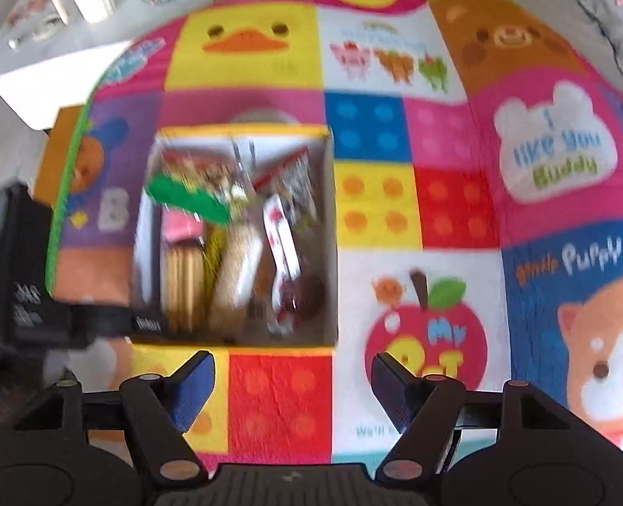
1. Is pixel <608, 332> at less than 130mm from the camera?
no
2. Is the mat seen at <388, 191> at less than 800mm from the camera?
yes
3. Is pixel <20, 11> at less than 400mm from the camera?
no
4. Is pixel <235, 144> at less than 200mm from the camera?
no
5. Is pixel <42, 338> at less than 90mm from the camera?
no
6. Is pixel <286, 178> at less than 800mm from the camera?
yes
